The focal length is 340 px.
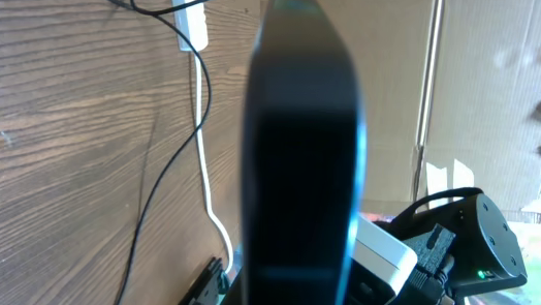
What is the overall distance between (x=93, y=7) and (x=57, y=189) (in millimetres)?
198

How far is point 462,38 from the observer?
31.53 inches

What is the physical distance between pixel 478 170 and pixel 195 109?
2.437ft

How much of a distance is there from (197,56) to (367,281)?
0.453 meters

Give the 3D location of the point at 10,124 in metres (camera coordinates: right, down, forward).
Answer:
(-0.223, -0.024, 0.285)

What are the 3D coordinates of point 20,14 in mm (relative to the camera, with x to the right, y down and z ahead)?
(-216, -118, 289)

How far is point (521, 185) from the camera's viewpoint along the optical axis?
856 mm

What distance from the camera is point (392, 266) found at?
15.6cm

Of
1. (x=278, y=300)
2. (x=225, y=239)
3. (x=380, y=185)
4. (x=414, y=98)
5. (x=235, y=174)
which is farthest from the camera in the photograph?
(x=380, y=185)

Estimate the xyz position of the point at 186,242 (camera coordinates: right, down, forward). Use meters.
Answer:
(-0.147, 0.157, 0.581)

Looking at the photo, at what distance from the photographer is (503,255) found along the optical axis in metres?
0.215

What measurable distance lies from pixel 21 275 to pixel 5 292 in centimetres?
1.7

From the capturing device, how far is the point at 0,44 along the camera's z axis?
0.903ft

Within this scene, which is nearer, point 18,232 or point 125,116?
point 18,232

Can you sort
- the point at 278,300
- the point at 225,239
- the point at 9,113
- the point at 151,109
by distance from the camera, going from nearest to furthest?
the point at 278,300 → the point at 9,113 → the point at 151,109 → the point at 225,239

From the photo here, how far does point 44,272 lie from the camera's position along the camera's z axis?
1.050ft

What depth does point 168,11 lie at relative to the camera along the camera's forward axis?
1.543 ft

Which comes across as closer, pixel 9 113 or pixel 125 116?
pixel 9 113

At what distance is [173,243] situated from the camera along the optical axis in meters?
0.544

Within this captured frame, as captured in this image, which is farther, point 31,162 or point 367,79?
point 367,79

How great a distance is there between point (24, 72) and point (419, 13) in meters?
0.814

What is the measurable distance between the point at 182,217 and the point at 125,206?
0.486 feet

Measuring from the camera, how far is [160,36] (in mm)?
484
